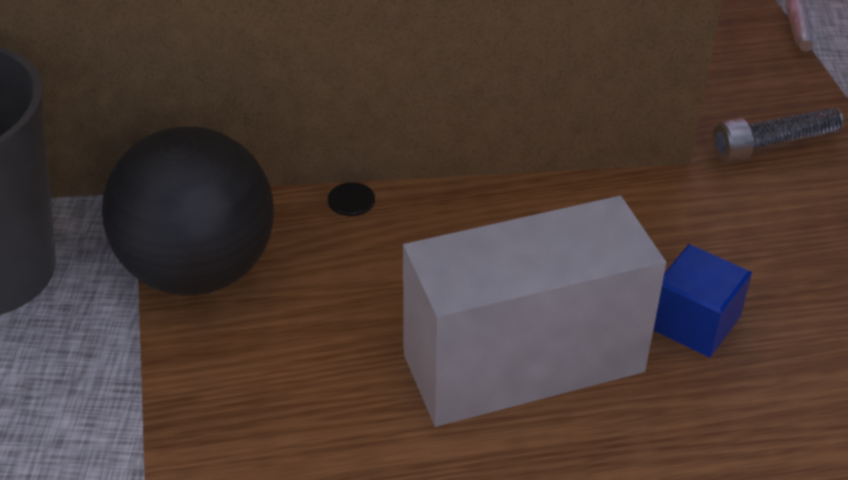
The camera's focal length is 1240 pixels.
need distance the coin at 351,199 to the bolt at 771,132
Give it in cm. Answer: 19.3 centimeters
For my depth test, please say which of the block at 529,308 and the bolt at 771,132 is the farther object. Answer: the bolt
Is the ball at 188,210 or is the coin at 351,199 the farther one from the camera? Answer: the coin
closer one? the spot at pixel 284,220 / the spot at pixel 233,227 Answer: the spot at pixel 233,227
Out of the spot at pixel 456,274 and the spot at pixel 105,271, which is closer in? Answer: the spot at pixel 456,274
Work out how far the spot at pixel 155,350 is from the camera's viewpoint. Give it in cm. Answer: 48.2 centimeters
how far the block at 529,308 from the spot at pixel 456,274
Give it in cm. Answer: 2.8 centimeters
